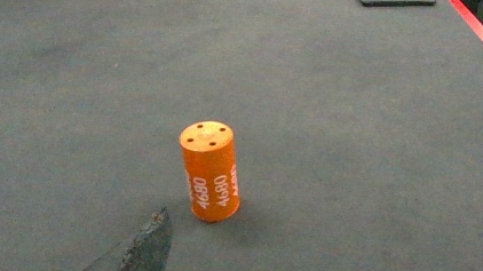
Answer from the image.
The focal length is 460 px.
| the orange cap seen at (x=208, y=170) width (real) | 0.04 meters |
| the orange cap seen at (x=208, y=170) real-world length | 0.09 meters |
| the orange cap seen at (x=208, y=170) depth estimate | 0.38 meters |
